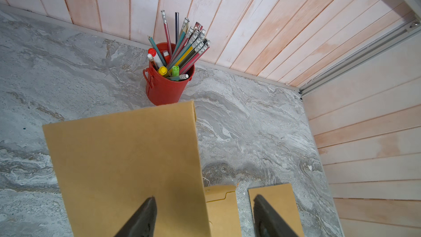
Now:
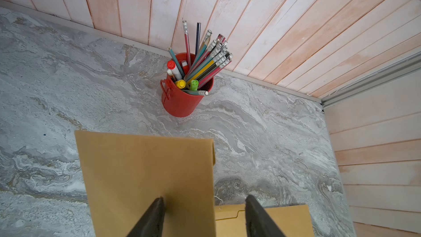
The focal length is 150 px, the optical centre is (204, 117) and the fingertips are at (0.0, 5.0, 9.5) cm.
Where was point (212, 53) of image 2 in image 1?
[191, 39]
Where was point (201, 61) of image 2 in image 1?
[181, 48]
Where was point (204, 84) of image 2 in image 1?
[186, 71]
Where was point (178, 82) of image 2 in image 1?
[160, 69]
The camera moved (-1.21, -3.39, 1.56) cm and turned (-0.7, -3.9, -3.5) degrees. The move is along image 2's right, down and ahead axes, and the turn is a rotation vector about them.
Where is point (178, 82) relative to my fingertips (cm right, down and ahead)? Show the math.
Match in image 1: (160, 69)
Lens distortion: small
With the camera's turn undone = (160, 69) rotated by (0.7, 3.9, 3.5) degrees = (174, 66)
Parallax in y = 66 - 82 = -16 px
Pixels from centre = 66 - 117 = -51 px
Depth = (focal length × move down - pixels from centre × move ahead) / parallax = (150 × (-3.39) - (-51) × 1.56) / (-16) = (-508.5 - (-79.56)) / (-16) = -428.94 / (-16) = 26.8 cm
Right of the camera ≈ -4.6 cm
Down from the camera ≈ -5.8 cm
From the fingertips = (right, down, depth) - fingertips = (-4.6, -5.8, 26.8) - (0.0, 5.0, 9.5) = (-4.6, -10.8, 17.3) cm
Would closing now pinch that exact spot? no
